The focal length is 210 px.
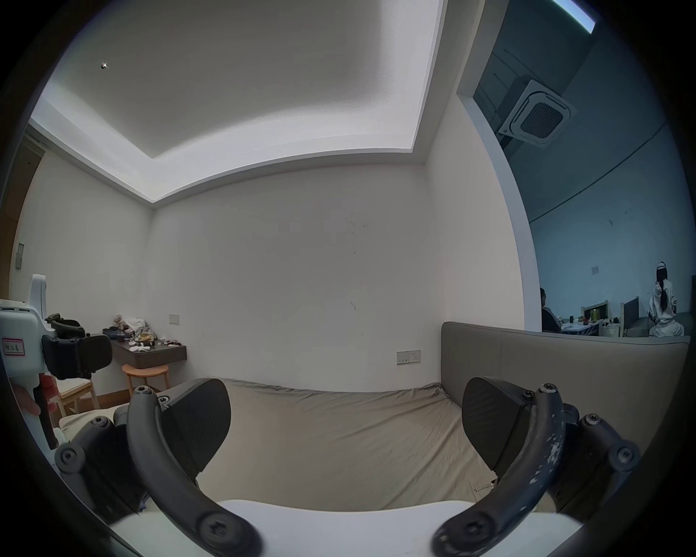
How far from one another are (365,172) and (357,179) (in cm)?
10.8

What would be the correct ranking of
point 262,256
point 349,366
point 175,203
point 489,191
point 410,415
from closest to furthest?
1. point 489,191
2. point 410,415
3. point 349,366
4. point 262,256
5. point 175,203

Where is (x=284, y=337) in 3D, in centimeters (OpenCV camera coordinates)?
(-48.1, 44.2, 147.4)

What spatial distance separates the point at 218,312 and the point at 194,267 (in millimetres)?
540

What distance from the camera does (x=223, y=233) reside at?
5.434ft

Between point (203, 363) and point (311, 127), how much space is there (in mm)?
2357

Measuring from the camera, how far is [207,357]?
1.494m

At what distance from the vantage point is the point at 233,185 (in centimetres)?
174.0

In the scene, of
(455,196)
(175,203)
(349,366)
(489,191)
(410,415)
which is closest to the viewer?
(489,191)

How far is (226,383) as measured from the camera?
1358 millimetres

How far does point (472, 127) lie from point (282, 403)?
197.6 centimetres

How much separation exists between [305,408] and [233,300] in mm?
1032

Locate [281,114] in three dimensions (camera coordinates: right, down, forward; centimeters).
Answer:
(-57.1, -141.0, 133.1)

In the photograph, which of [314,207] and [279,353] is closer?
[279,353]

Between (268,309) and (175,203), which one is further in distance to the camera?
(175,203)

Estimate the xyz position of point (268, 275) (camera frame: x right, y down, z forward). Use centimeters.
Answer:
(-63.1, -3.2, 155.7)

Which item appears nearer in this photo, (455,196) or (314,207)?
(455,196)

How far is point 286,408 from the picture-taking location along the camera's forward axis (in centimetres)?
107.8

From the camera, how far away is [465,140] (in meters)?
0.855

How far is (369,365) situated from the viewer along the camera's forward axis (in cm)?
140.0

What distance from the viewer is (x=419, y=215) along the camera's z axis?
1.543 m

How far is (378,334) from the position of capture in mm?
1430

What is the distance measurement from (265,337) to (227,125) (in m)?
1.948
